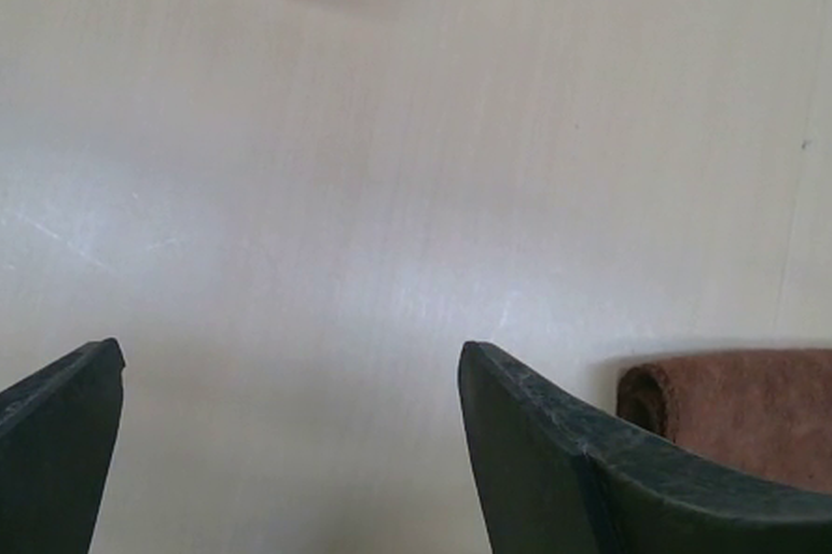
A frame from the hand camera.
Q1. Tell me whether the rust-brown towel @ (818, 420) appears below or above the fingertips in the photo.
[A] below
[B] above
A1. [A] below

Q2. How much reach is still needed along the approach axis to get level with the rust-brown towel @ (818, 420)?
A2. 3 inches

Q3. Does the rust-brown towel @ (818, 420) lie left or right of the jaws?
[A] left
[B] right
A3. [B] right

